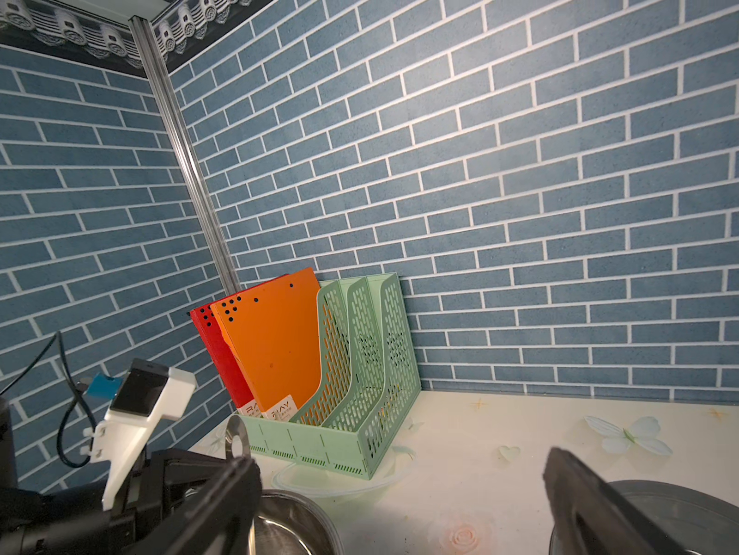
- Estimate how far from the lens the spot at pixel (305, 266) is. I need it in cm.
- 83.7 cm
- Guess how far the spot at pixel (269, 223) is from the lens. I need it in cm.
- 85.3 cm
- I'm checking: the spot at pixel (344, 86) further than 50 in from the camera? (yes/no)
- no
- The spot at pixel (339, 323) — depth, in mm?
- 737 mm
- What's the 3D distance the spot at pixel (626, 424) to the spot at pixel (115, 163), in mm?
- 1162 mm
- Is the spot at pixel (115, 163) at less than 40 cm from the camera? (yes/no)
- no
